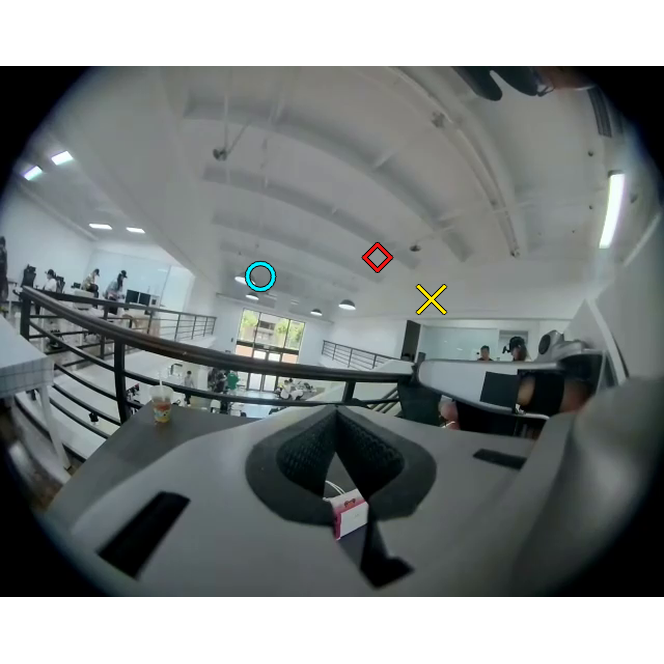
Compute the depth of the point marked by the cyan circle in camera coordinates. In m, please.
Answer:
Roughly 5.82 metres from the viewpoint.
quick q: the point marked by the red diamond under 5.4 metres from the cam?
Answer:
yep
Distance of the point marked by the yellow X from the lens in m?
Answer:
Roughly 3.84 metres from the viewpoint.
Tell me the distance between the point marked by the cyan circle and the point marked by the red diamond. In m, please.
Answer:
Somewhere around 4.51 metres.
